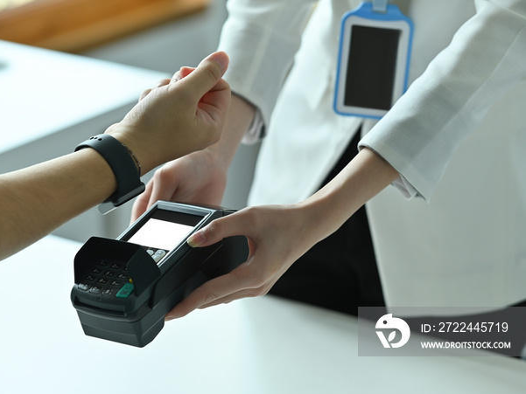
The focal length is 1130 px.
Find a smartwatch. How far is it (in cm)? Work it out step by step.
Location: (118, 169)
Opposite edges: (103, 134), (129, 200)
Span in the image = sqrt((129 - 103)^2 + (200 - 134)^2) = 71 px
True span: about 6.3 cm
Depth = focal length * true span / span in the image = 1130 * 6.3 / 71 = 100.3 cm
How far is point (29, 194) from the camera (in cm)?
96.3
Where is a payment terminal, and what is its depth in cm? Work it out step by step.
Location: (148, 271)
Opposite edges: (80, 316), (232, 211)
Span in the image = sqrt((232 - 80)^2 + (316 - 211)^2) = 185 px
True span: about 15.8 cm
Depth = focal length * true span / span in the image = 1130 * 15.8 / 185 = 96.5 cm
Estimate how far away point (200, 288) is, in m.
1.002
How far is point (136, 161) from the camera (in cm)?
101.5
